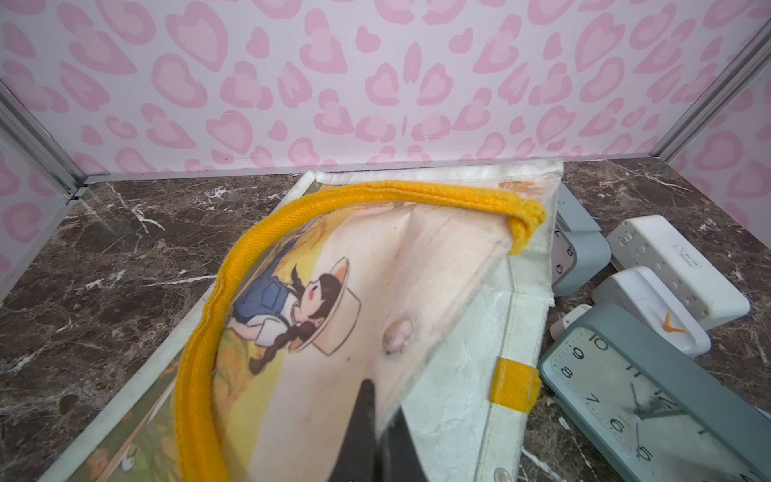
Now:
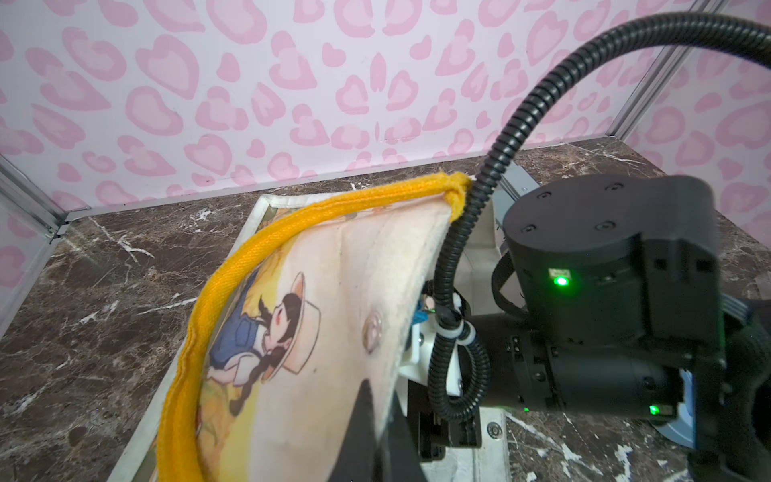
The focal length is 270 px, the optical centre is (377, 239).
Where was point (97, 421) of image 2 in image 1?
[90, 391]
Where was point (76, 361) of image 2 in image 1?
[76, 326]
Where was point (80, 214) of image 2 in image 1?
[98, 178]
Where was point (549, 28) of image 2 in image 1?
[604, 32]
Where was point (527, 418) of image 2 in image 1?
[541, 454]
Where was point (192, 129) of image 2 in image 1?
[216, 104]
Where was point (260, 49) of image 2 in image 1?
[292, 26]
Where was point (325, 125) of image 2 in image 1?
[350, 114]
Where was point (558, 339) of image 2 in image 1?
moved
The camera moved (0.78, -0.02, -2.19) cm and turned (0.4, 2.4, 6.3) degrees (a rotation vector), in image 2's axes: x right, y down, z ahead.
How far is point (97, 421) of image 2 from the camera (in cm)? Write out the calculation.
Same point in image 1: (90, 391)
Lens distortion: small, but non-square pixels can throw off triangulation
Depth ≈ 28.5 cm
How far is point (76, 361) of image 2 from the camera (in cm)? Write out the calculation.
Same point in image 1: (76, 326)
Lens distortion: small
Corrected for the turn = (76, 326) rotated by (-0.4, -2.4, -6.3) degrees = (61, 367)
Parallax in x = 61 - 76 = -15 px
Pixels from centre = 61 - 377 = -316 px
Depth = (focal length · move right - pixels from centre · move ahead) / parallax = (270 · 0.78 - (-316) · (-2.19)) / (-15) = (210.6 - 692.04) / (-15) = -481.44 / (-15) = 32.1 cm
